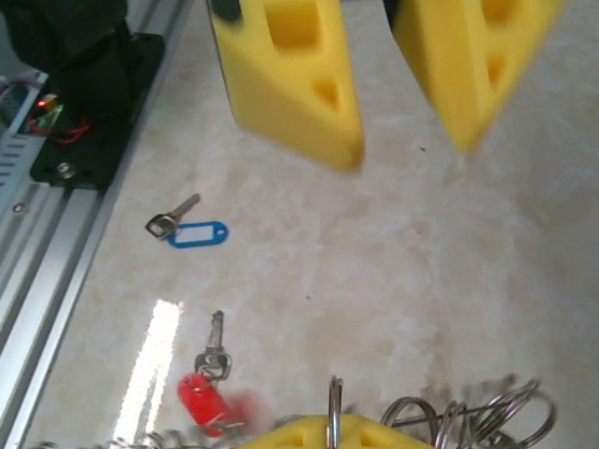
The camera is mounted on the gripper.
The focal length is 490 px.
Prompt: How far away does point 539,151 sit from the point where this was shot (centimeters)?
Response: 44.0

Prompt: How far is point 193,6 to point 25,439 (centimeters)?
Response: 47.0

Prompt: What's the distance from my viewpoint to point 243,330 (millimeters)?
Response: 361

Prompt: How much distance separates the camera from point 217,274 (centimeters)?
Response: 38.8

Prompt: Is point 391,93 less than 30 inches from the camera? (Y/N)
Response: Y

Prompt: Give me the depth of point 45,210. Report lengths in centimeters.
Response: 43.1

